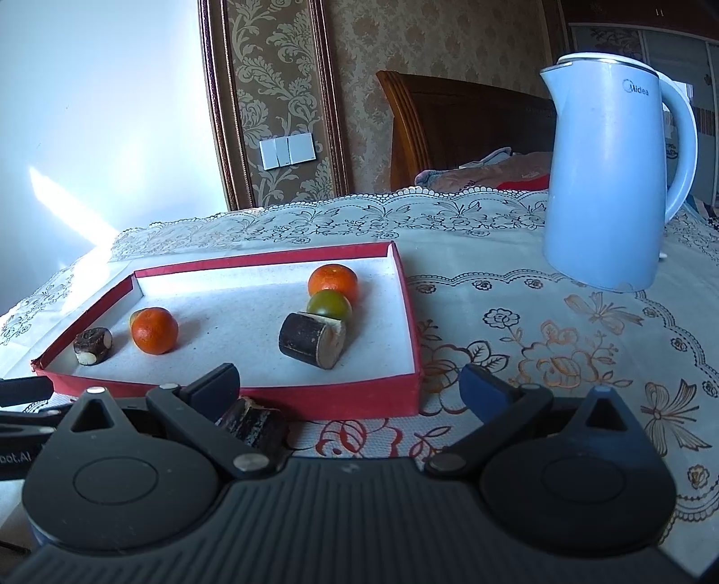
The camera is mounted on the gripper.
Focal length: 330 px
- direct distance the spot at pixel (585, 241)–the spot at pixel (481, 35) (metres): 1.773
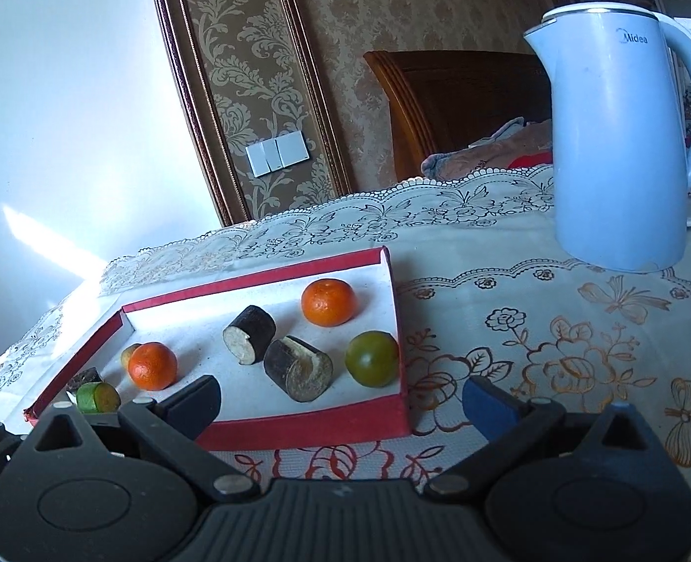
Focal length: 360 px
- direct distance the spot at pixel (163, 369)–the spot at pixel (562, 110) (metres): 0.406
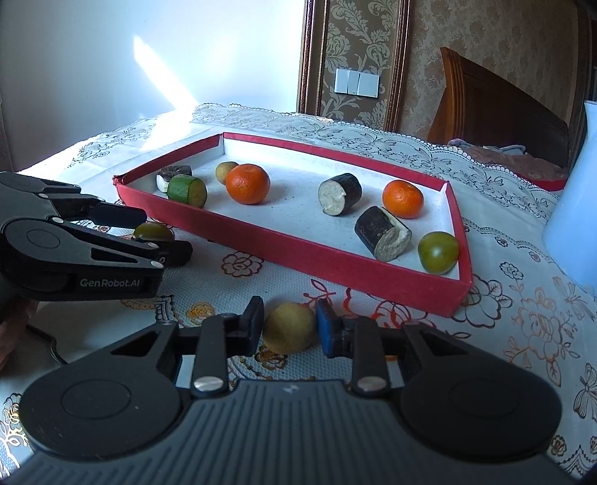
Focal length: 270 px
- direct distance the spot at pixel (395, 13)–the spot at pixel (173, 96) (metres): 0.871
